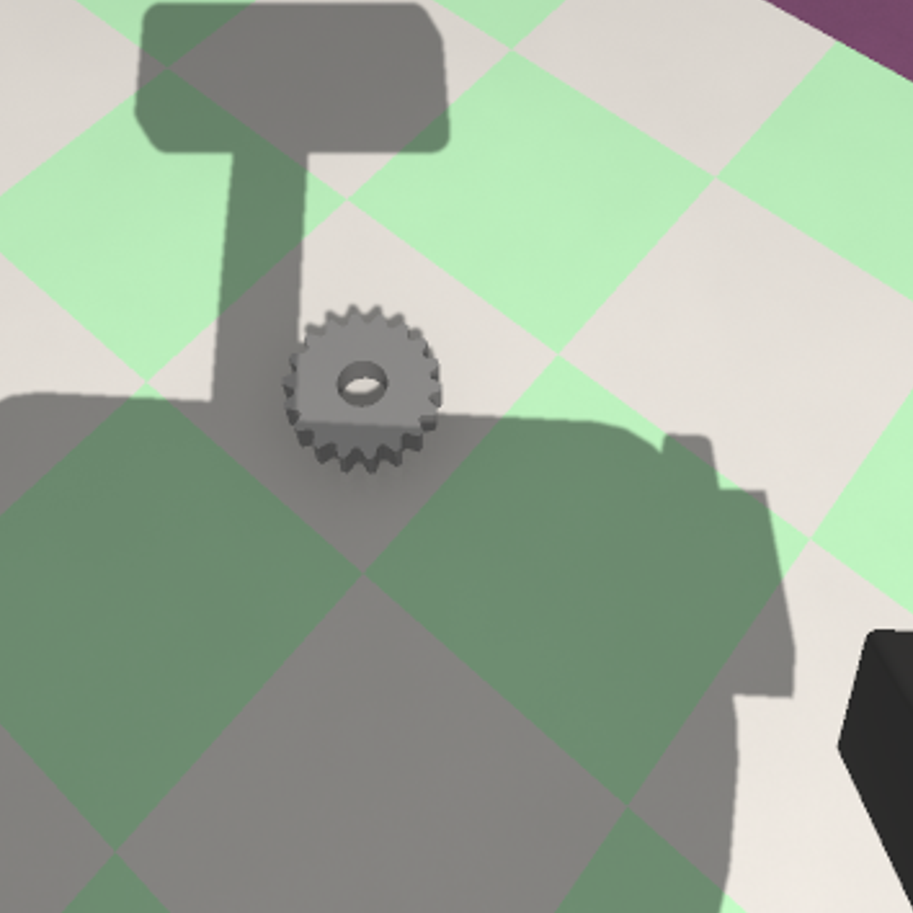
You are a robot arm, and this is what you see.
What is the forward (approach-axis) distance from the jaw tips to the gear at column 370, row 424? [cm]

6.8 cm

how far ahead of the gripper tips is the spot at column 388, row 367 along its axis
[cm]

7.7 cm

Is the target, the spot at column 145, row 857, left or right of where the fingers are?

left

